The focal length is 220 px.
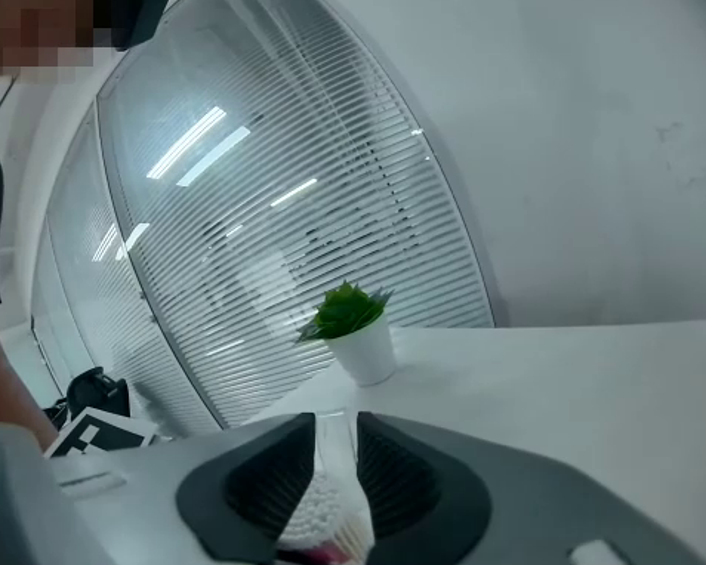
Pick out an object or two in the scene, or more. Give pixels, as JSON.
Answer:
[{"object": "clear lid", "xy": [330, 445]}, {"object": "swabs", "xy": [313, 512]}]

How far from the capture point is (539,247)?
465 mm

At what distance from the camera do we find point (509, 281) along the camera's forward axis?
1.676ft

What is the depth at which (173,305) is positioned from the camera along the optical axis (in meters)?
0.698

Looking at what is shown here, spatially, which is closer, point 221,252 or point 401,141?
point 401,141

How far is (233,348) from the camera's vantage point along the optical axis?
2.274 ft

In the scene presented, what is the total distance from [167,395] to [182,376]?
235mm

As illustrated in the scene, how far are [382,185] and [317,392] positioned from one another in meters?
0.492

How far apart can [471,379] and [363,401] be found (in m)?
0.156

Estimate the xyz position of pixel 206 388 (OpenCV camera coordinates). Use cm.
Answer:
(-60.7, 43.7, 75.7)

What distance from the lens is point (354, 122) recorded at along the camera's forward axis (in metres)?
0.517

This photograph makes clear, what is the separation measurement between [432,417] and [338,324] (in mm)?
173

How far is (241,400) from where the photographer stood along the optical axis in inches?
29.00

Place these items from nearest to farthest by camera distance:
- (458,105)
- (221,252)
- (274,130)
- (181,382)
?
1. (458,105)
2. (274,130)
3. (221,252)
4. (181,382)

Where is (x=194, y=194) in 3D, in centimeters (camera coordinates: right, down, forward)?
(-50.6, -29.6, 60.6)

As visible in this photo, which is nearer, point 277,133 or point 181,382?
point 277,133

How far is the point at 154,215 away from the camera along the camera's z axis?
640 millimetres

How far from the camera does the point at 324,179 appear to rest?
55.5 centimetres
